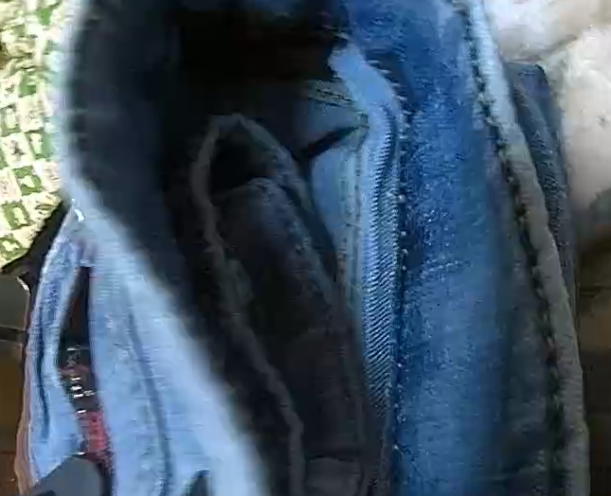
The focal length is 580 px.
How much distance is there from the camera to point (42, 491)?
0.527 feet

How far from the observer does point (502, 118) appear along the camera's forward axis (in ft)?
0.283

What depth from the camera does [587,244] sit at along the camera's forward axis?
115 mm

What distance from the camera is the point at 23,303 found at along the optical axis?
1.092 metres

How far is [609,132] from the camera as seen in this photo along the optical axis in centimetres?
11.8

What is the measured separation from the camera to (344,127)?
0.385 ft

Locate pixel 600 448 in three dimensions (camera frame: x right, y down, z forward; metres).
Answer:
(0.058, 0.038, 0.099)

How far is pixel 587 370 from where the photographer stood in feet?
0.351

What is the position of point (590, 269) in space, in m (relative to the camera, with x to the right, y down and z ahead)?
(0.060, 0.003, 0.113)

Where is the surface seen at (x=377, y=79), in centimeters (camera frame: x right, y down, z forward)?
(1.4, -3.4, 11.2)

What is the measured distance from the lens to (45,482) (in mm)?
162

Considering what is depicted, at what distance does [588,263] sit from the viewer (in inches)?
4.49
